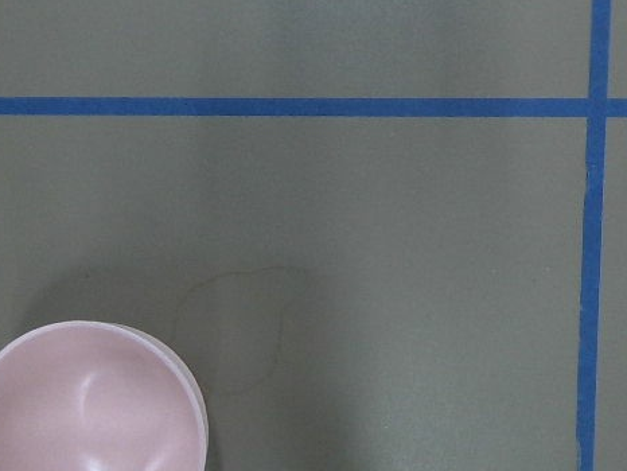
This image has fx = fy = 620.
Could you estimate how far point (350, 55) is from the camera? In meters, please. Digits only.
0.338
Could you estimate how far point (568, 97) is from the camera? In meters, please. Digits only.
0.329
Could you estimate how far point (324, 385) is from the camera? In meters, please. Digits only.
0.345
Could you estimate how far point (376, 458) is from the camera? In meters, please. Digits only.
0.344
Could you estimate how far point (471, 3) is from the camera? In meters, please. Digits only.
0.332
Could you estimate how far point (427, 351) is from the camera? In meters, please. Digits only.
0.340
